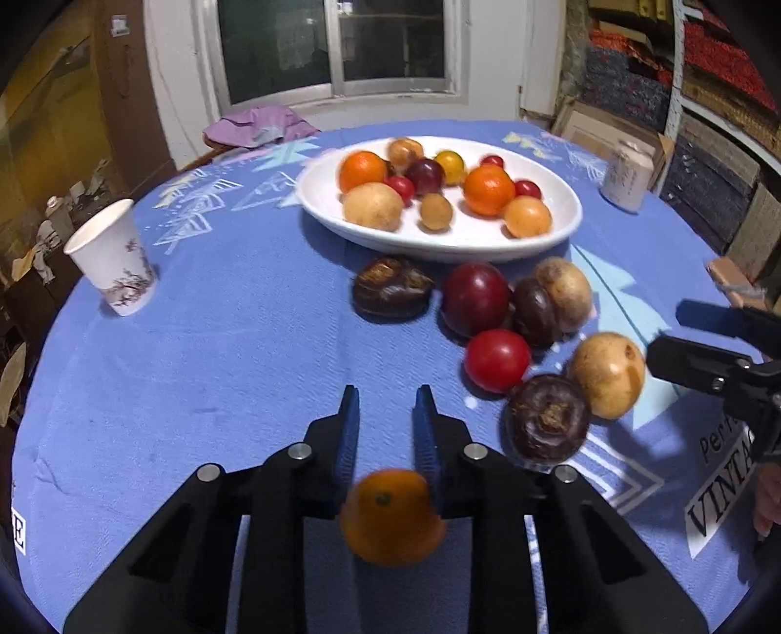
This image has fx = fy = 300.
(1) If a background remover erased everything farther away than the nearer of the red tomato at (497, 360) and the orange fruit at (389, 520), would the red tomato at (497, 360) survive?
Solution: no
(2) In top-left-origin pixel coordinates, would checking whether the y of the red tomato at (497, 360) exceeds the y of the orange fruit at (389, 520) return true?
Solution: no
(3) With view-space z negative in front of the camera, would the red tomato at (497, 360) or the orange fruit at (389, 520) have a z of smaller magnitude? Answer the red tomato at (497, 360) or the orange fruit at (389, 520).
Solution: the orange fruit
